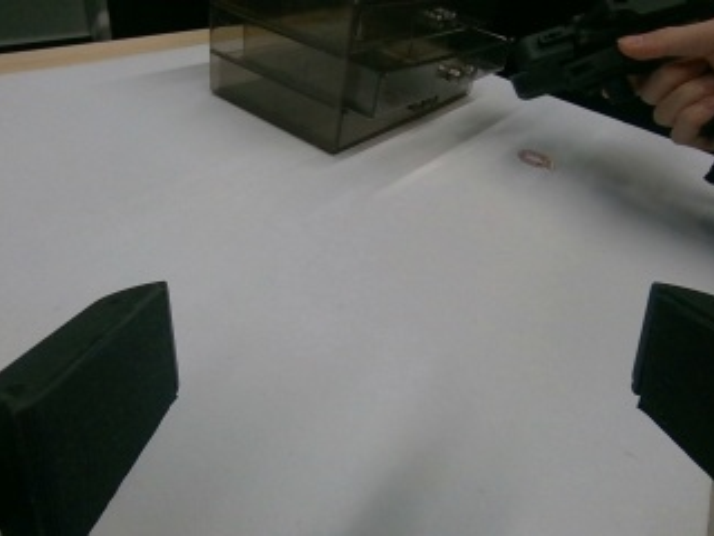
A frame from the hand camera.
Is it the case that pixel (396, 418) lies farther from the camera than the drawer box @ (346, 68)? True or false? false
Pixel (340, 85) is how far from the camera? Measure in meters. 0.326 m
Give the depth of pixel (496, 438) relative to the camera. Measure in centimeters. 19.8 cm
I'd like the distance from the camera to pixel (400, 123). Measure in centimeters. 41.3 cm
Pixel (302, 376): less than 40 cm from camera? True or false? true
